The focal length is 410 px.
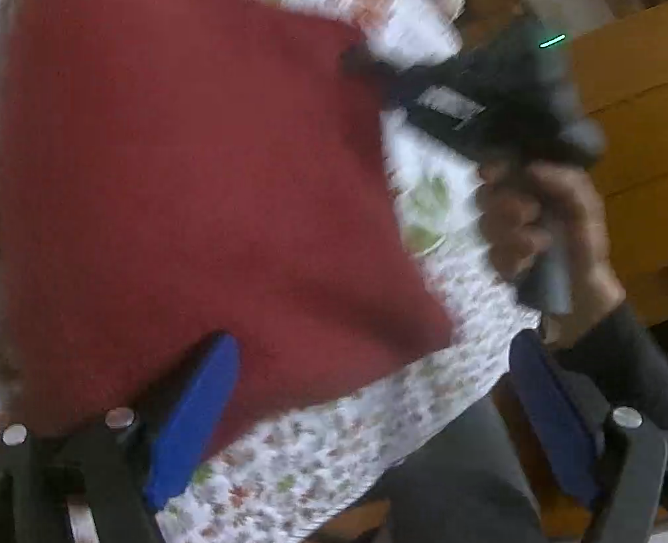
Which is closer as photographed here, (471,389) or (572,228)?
(572,228)

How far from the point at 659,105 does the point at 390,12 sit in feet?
4.906

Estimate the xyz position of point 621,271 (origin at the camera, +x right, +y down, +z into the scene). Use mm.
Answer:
(1227, 29, 1432)

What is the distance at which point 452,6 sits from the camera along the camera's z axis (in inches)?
37.11

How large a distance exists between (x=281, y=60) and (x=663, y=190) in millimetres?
1768

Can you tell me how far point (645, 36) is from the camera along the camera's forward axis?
3.854 ft

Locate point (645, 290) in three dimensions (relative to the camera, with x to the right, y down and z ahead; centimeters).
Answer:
(141.1, 12.7, 145.5)

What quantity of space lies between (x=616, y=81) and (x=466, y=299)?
1632 mm

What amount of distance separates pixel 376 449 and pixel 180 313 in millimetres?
216

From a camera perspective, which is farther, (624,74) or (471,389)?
(624,74)

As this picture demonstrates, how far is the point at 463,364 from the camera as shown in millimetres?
394

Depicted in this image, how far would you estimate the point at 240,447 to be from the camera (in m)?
0.187

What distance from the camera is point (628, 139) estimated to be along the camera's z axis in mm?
1329

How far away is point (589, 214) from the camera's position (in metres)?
0.228

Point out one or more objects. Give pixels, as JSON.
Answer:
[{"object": "dark red knitted cloth", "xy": [186, 168]}]

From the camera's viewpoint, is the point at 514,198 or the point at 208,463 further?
the point at 514,198

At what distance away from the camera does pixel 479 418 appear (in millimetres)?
387

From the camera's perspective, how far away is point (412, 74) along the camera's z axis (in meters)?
0.249
